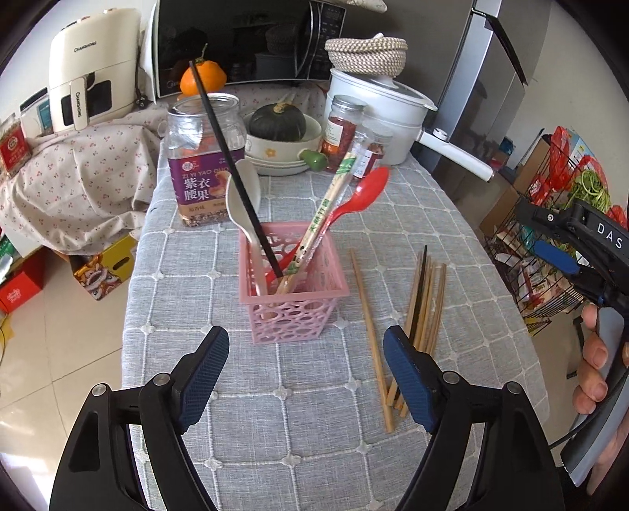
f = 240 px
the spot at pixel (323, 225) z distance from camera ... 8.0 in
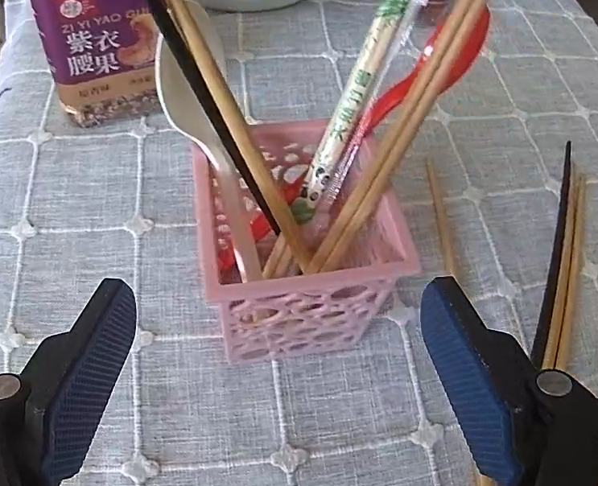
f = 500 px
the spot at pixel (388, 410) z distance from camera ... 9.7 in
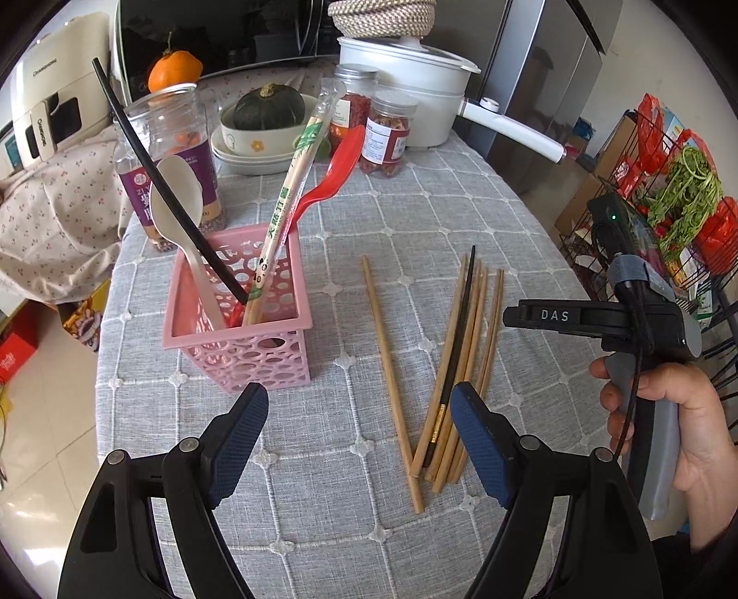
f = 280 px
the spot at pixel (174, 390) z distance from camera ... 7.6 in
